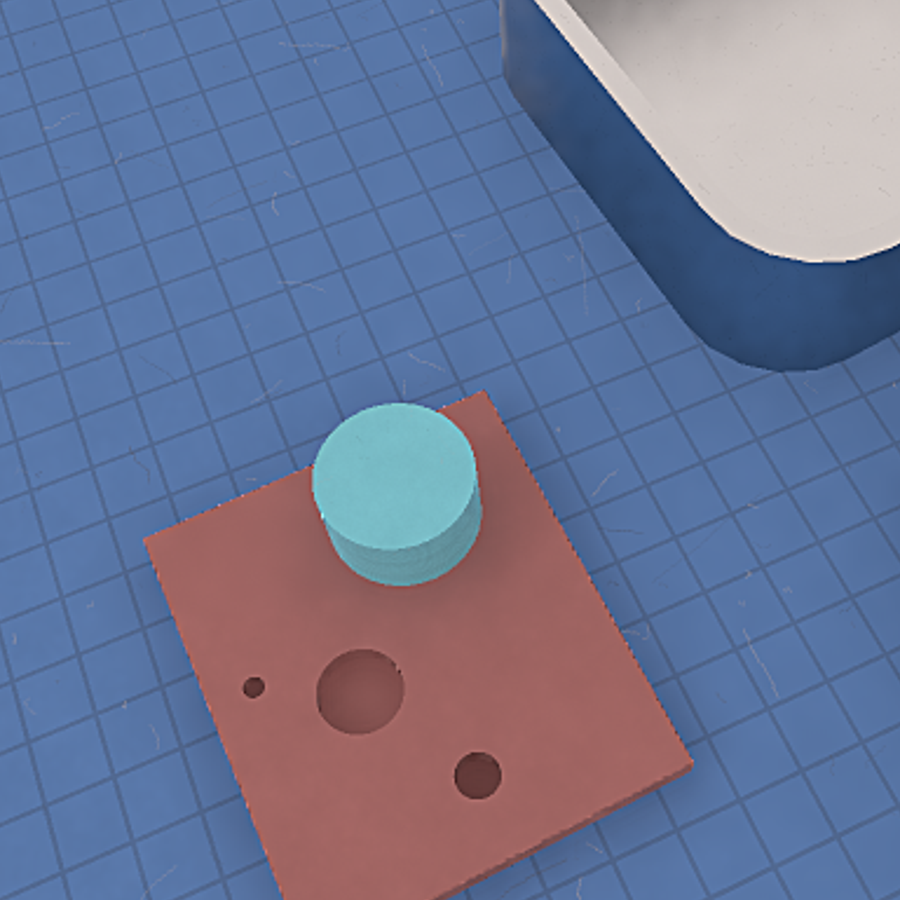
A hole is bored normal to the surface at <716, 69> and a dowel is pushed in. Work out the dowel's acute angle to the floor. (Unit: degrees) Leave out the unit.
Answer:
90
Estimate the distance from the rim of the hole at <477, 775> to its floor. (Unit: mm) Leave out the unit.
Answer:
9
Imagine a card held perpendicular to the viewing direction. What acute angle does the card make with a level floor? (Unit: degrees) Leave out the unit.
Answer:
28
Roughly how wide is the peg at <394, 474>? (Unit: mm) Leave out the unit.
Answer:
47
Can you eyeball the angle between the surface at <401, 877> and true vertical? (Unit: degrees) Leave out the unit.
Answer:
90
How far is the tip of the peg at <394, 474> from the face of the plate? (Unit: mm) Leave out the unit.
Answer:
28
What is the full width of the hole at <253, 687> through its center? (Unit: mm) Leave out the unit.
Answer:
6
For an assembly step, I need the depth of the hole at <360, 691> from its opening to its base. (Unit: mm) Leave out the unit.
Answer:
8
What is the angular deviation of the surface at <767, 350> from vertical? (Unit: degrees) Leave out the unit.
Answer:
0
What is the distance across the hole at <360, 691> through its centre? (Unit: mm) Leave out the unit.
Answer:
26
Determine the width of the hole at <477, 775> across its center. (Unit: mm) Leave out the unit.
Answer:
13
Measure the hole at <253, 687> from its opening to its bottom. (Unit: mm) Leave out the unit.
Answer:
4
